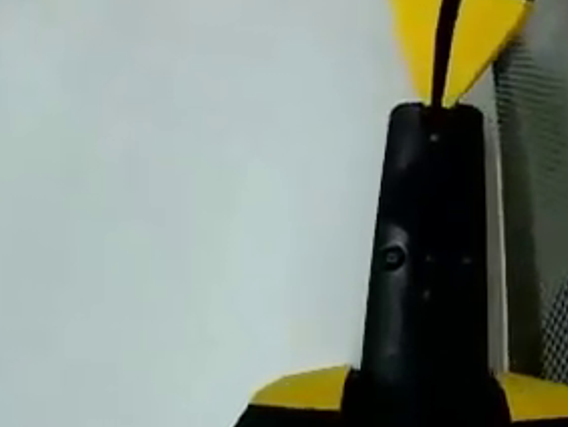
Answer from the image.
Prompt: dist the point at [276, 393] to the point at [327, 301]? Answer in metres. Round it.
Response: 0.06 m

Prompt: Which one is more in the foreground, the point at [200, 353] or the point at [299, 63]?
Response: The point at [200, 353]

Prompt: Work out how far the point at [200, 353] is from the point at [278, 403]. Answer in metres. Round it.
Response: 0.07 m

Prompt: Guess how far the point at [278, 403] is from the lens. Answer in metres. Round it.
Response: 0.09 m

